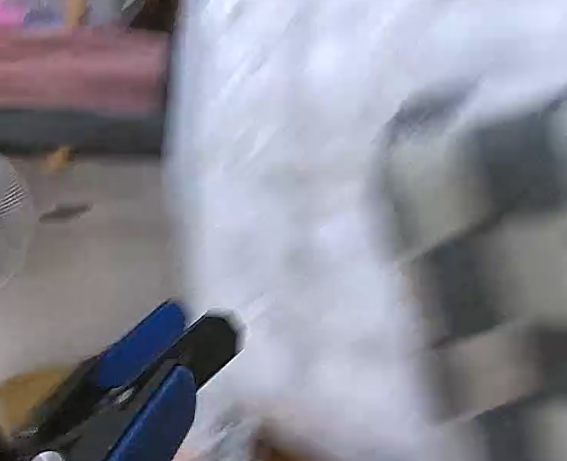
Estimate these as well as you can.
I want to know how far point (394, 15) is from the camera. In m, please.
It's roughly 0.326m from the lens.
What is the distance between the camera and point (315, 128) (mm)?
About 411mm.
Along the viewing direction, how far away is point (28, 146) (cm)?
The depth is 102.7cm.
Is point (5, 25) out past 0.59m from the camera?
Yes.
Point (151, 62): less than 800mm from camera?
No.
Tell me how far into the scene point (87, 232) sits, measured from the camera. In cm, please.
Somewhere near 125.9cm.
